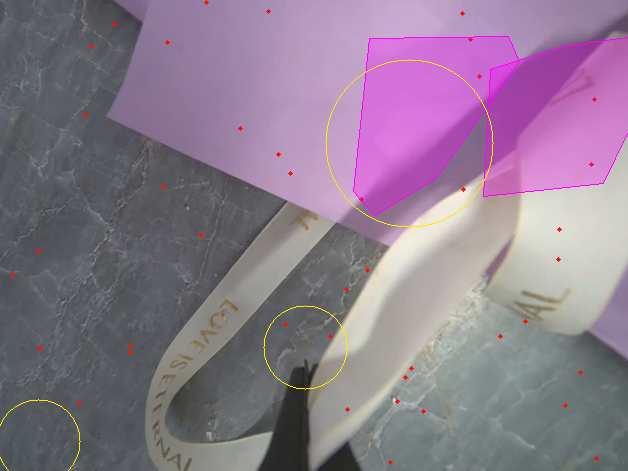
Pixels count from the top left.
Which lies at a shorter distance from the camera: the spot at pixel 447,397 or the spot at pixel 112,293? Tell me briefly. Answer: It's the spot at pixel 447,397.
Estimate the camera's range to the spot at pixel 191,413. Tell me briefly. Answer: Estimated at 16.0 centimeters.
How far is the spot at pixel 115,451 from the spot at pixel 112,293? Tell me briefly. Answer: ~10.0 centimeters
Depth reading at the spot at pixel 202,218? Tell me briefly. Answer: Depth: 14.9 centimeters.
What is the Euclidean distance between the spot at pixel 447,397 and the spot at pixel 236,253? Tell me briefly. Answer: Roughly 13.1 centimeters.
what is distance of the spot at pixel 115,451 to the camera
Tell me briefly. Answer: About 17.1 centimeters from the camera.
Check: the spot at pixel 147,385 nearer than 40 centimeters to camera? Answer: yes
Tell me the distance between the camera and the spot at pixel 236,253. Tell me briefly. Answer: 14.8 centimeters from the camera.
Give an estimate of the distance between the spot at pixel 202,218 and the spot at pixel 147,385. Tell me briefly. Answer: Straight line: 10.7 centimeters.
